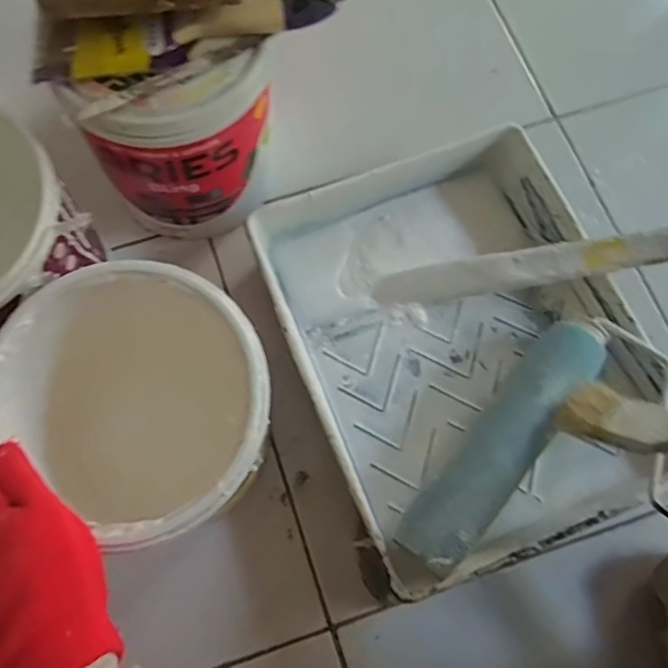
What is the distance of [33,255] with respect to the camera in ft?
1.27

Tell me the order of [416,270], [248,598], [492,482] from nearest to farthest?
[492,482]
[248,598]
[416,270]

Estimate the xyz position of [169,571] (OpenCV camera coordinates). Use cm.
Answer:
(-14.3, 20.5, 50.5)

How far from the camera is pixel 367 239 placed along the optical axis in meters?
0.59

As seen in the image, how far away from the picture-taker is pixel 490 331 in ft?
1.86

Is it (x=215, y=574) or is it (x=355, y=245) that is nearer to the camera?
(x=215, y=574)

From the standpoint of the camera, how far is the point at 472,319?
571mm

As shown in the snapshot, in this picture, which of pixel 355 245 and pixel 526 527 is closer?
pixel 526 527

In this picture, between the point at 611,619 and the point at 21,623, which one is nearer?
the point at 21,623

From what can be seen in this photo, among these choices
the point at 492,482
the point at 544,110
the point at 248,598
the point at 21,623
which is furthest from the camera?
the point at 544,110

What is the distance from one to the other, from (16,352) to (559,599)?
0.49 meters

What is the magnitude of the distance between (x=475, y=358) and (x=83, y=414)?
347 mm

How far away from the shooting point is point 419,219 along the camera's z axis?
597mm

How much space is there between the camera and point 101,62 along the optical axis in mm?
404

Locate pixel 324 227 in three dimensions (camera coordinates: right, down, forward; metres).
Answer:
(-0.011, -0.106, 0.581)

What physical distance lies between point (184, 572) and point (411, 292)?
1.073 feet

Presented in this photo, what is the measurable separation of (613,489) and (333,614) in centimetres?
25.9

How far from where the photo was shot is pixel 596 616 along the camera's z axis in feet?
1.75

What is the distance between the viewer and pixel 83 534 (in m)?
0.33

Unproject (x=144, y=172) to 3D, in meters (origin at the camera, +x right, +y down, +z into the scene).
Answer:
(-0.155, -0.133, 0.469)

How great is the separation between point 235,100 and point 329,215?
6.74 inches

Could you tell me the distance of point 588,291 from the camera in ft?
1.83

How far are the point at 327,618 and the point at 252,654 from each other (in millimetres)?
70
